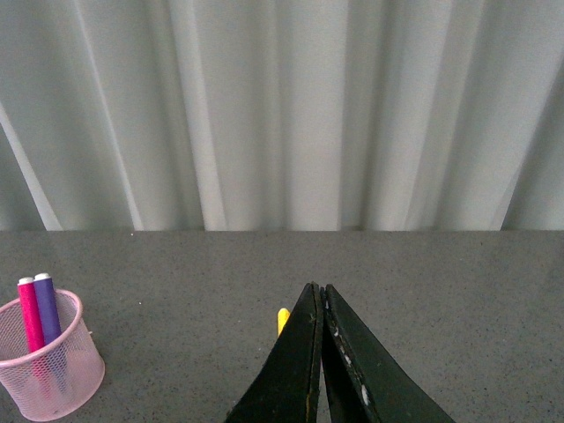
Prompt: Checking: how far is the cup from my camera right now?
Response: It's 12 inches away.

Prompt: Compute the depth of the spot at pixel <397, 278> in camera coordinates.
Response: 20 inches, roughly.

